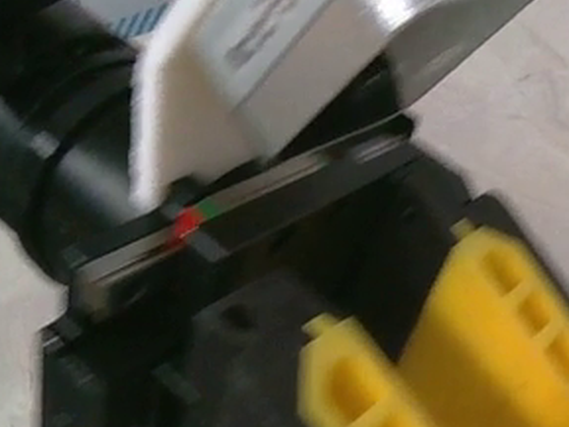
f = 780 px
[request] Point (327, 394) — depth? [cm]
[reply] 12.9 cm
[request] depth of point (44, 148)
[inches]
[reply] 7.0 in
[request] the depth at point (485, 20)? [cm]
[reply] 13.5 cm
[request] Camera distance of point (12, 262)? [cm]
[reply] 50.8 cm
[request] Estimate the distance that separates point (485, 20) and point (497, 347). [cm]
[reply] 6.9 cm
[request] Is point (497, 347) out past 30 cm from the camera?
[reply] nope
